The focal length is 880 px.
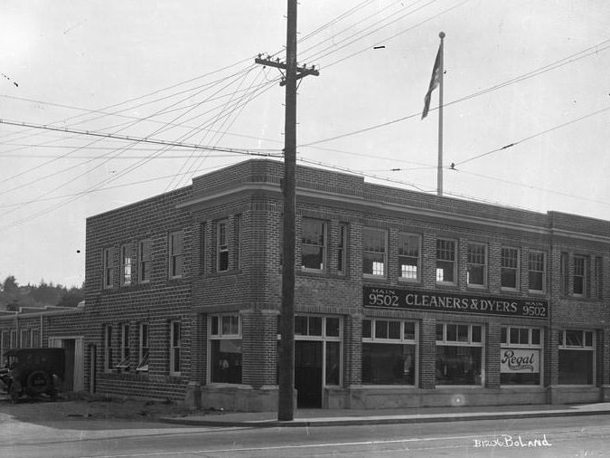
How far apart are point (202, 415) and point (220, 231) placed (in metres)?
6.14

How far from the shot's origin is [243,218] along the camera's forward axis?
27031 mm

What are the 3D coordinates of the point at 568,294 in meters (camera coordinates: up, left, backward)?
(-2.57, -10.37, -34.75)

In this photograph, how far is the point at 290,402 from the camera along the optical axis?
74.9 feet

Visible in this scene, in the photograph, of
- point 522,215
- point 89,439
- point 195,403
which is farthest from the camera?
point 522,215

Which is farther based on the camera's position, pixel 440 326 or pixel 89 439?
pixel 440 326

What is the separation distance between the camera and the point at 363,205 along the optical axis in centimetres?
2852

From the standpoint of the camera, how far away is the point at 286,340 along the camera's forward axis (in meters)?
22.8

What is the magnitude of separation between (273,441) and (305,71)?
10.5 meters

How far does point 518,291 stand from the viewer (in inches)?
1303

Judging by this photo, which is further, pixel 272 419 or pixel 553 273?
pixel 553 273

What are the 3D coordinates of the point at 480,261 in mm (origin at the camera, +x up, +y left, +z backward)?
(-1171, -6398, -32281)

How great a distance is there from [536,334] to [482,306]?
353 centimetres

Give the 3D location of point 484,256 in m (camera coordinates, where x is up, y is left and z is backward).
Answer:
(-1.01, -6.58, -32.34)

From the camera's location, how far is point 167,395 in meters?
30.1

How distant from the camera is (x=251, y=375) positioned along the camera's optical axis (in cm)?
2605

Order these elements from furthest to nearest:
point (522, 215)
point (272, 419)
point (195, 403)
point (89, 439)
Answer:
point (522, 215)
point (195, 403)
point (272, 419)
point (89, 439)

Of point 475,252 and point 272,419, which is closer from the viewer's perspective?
point 272,419

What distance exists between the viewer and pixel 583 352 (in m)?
35.5

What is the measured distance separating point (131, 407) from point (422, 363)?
9.73 metres

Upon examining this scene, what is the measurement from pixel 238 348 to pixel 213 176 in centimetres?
559

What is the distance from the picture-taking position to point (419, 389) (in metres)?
29.8

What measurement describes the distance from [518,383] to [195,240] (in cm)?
1331
